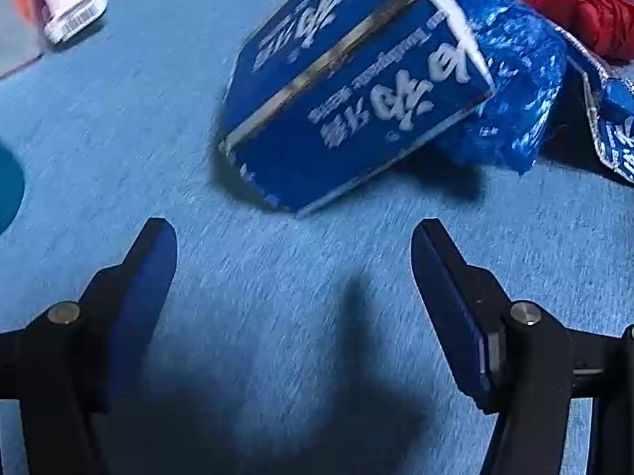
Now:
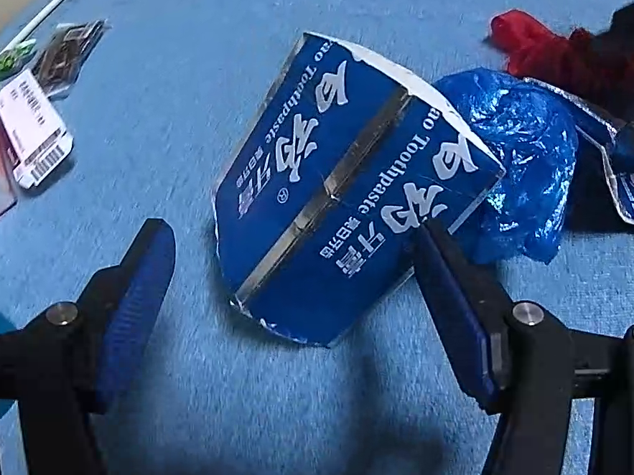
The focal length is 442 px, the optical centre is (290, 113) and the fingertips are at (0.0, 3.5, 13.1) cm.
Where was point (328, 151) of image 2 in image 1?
[340, 25]
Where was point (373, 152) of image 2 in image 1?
[376, 33]
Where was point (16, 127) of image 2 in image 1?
out of view
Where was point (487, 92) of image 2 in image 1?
[486, 6]
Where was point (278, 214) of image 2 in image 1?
[283, 72]
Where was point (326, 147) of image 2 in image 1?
[340, 22]
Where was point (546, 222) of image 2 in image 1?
[523, 135]
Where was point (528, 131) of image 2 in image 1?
[518, 48]
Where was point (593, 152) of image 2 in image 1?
[578, 83]
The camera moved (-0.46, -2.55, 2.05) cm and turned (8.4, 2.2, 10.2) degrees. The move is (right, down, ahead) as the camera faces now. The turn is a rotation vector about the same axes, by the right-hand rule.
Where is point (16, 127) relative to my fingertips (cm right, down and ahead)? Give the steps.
Match in image 1: out of view, so can't triangulate
Depth by eye ≈ 25.4 cm
Right of the camera ≈ -18.3 cm
Down from the camera ≈ 0.9 cm
From the fingertips = (right, down, depth) − fingertips = (-18.3, 0.9, 25.4) − (0.0, 3.5, 13.1) = (-18.3, -2.6, 12.3) cm
Between the fingers? no
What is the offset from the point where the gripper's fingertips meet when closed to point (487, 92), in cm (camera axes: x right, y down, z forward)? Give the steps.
Match in image 1: (486, 6)
Lens distortion: too large to triangulate
Depth by eye ≈ 14.1 cm
Right of the camera ≈ 6.8 cm
Down from the camera ≈ -0.7 cm
From the fingertips = (right, down, depth) − fingertips = (6.8, -0.7, 14.1) − (0.0, 3.5, 13.1) = (6.8, -4.2, 1.0) cm
Between the fingers? no
